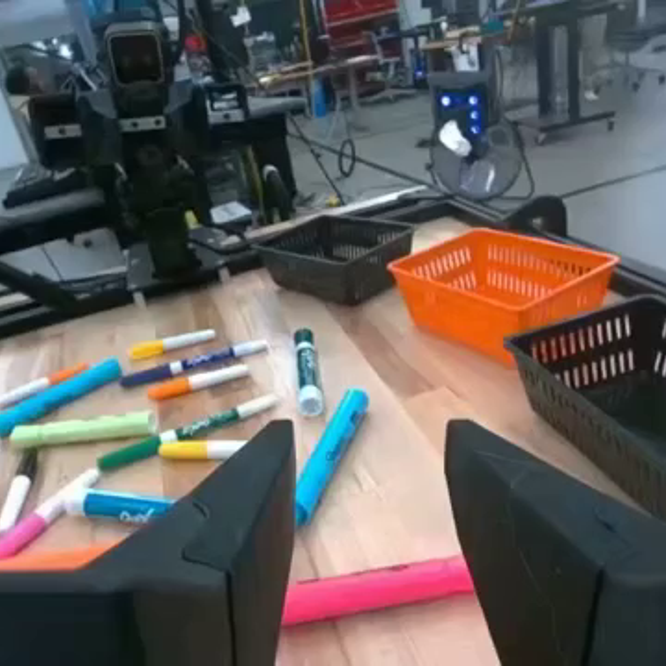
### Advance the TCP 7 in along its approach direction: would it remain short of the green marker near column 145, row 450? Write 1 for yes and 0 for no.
1

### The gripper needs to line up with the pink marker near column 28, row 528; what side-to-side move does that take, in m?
Left: 0.192 m

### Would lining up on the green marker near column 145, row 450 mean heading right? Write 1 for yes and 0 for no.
0

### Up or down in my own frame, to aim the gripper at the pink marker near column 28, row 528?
Down

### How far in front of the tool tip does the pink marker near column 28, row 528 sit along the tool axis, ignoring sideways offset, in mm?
215 mm

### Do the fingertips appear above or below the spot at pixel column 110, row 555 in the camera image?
Above

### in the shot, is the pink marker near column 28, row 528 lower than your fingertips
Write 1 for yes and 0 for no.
1

